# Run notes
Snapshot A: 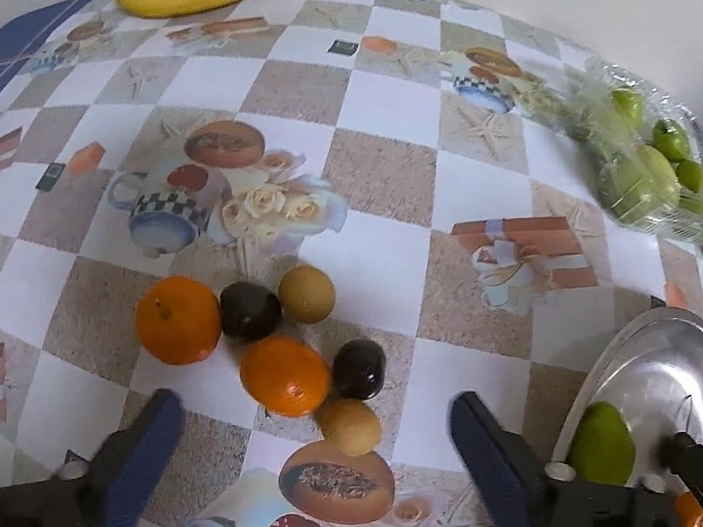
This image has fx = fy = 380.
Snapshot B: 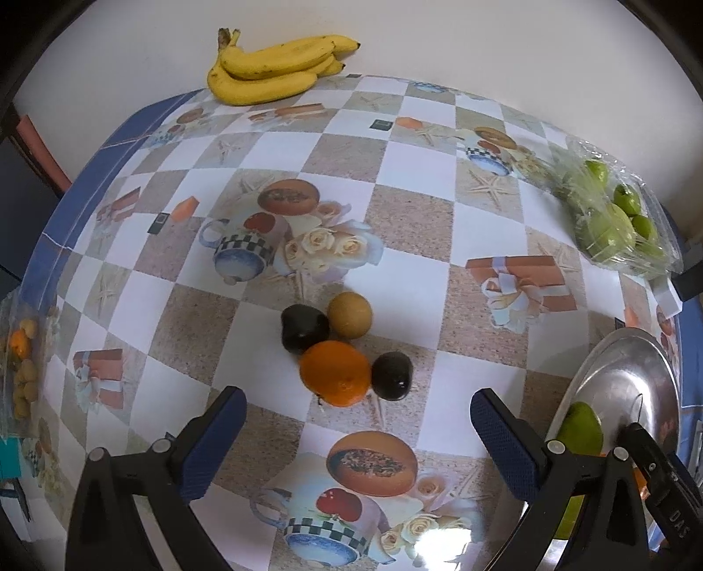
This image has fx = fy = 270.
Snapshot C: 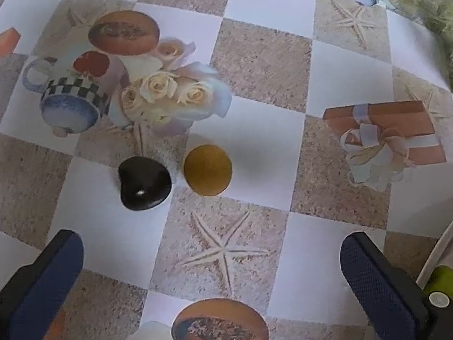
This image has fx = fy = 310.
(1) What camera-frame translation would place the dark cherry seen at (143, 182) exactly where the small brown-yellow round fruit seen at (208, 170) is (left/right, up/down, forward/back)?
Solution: right: 3.2cm; up: 0.6cm; forward: 0.9cm
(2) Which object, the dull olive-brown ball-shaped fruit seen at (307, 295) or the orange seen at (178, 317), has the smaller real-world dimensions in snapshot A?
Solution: the dull olive-brown ball-shaped fruit
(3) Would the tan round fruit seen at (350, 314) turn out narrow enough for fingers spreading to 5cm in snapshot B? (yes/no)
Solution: yes
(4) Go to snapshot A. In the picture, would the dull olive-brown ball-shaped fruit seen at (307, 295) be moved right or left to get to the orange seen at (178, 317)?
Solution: left
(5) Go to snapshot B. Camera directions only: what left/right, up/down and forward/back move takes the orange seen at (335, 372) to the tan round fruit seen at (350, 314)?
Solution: right: 0.7cm; up: 2.7cm; forward: 2.1cm
